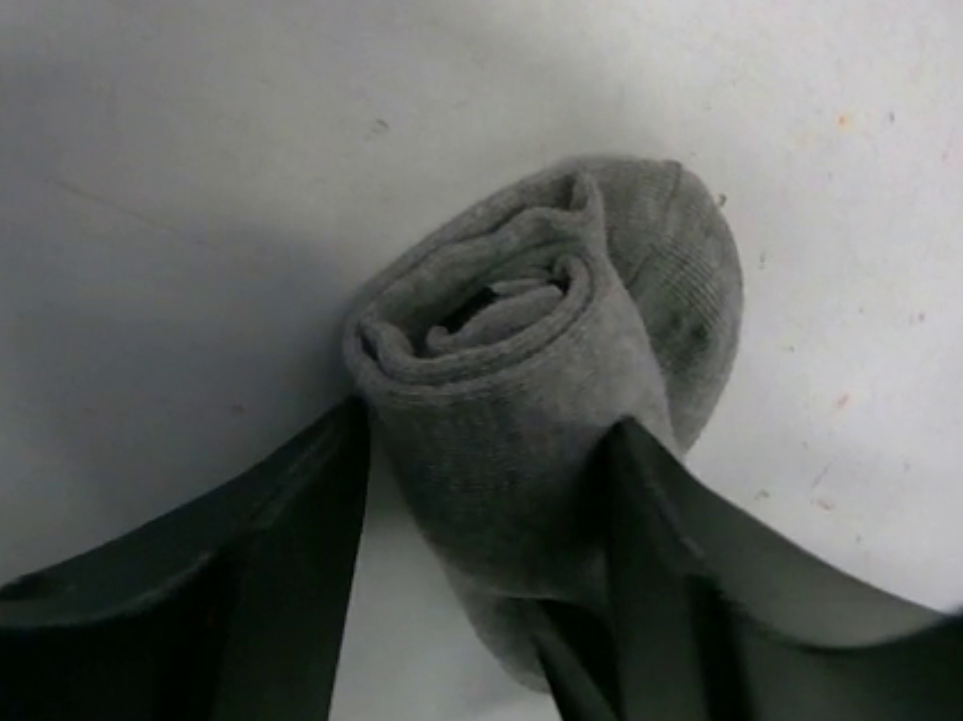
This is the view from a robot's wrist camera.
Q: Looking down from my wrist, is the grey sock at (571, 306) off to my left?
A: No
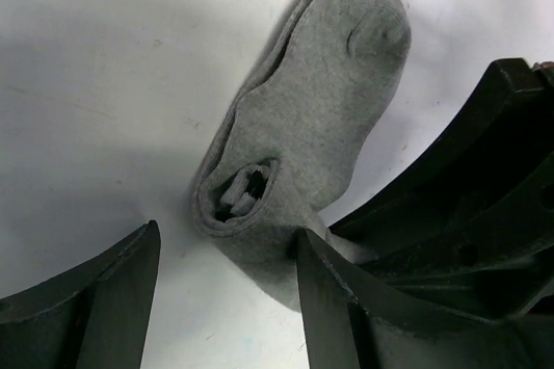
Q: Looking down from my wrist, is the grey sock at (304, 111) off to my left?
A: No
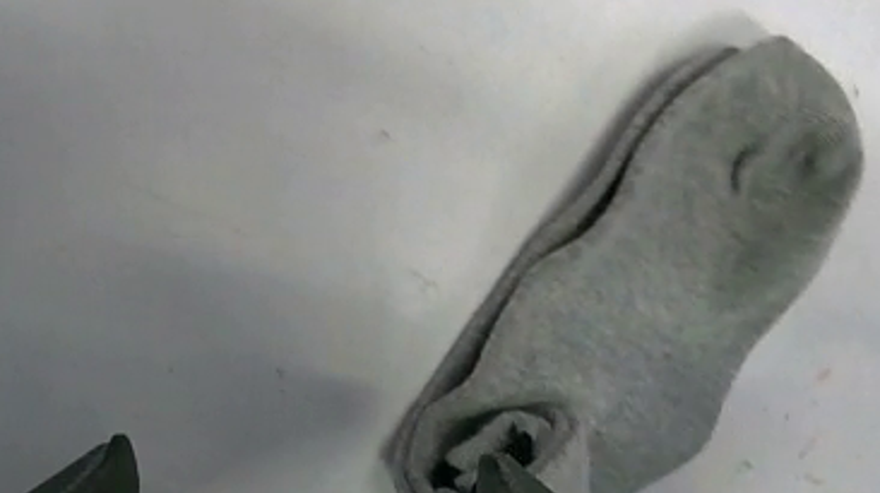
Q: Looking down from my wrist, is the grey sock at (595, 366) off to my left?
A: No
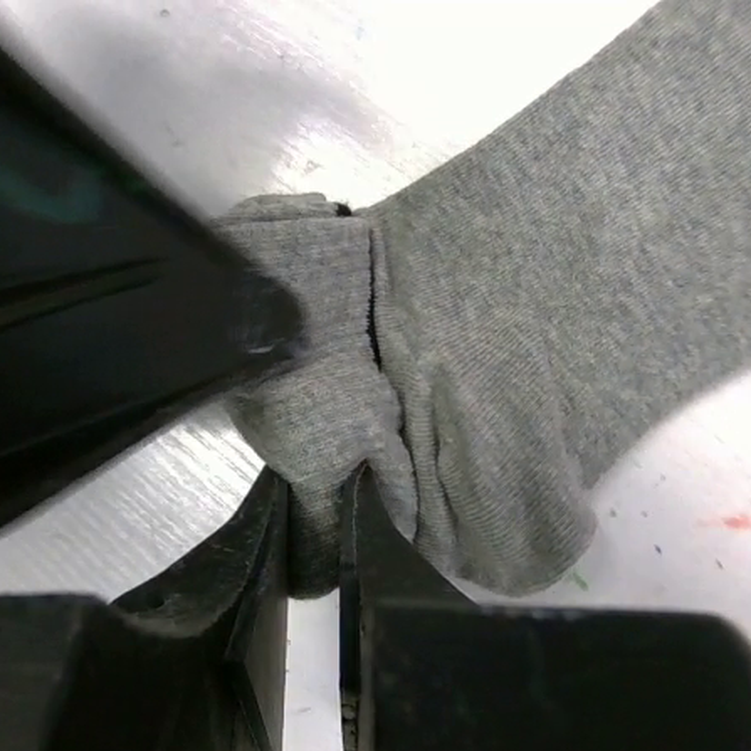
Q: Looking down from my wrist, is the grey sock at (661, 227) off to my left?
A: No
